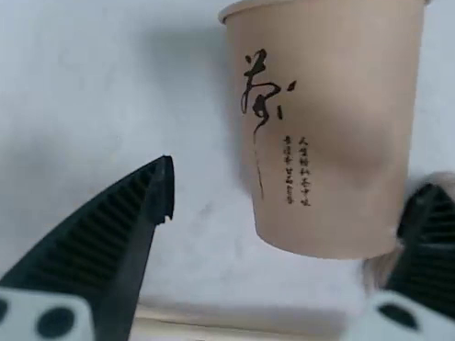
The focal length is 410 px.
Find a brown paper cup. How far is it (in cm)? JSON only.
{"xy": [325, 56], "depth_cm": 12.7}
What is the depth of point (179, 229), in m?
0.187
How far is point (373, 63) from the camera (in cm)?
12.7
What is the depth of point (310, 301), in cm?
18.8
